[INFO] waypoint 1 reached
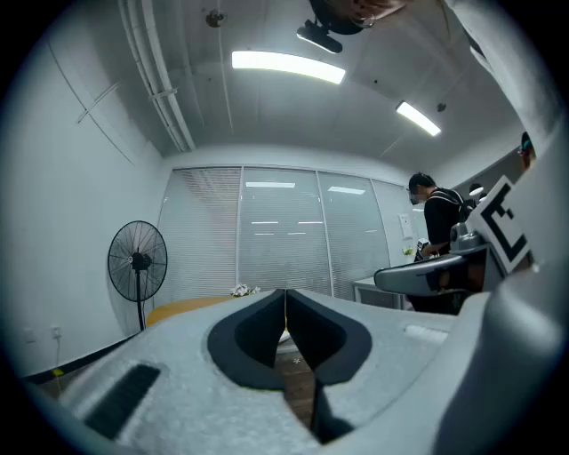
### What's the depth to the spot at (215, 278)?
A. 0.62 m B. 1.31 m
B.

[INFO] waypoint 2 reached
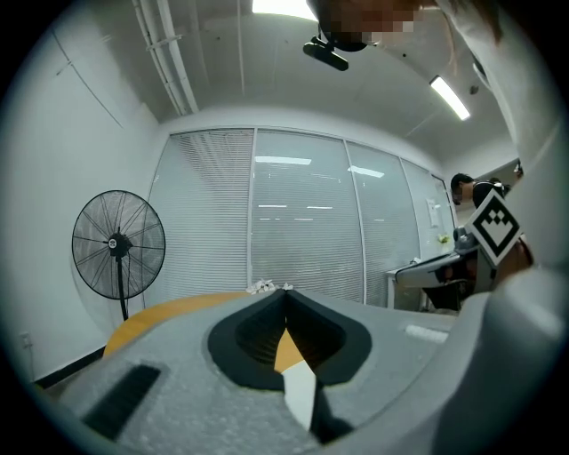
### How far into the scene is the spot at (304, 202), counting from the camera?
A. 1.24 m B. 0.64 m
A.

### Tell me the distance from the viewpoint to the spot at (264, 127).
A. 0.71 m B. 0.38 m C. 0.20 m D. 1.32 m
D.

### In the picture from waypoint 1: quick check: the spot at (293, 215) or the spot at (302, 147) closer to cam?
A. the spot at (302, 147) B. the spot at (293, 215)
B.

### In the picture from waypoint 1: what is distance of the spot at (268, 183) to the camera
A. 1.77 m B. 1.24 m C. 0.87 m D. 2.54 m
A.

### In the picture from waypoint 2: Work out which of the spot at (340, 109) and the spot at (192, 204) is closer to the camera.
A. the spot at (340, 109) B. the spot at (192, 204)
B.

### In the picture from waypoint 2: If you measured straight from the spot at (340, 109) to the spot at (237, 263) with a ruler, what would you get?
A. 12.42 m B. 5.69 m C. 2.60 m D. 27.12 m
C.

